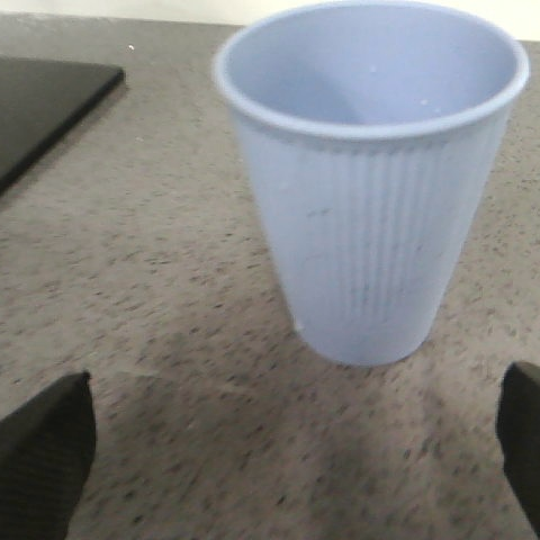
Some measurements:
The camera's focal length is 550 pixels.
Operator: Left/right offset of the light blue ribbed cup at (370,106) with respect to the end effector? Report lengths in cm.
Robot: It comes to 2.2 centimetres to the right.
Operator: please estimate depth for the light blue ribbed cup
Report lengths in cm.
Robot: It's roughly 17.5 centimetres from the lens.
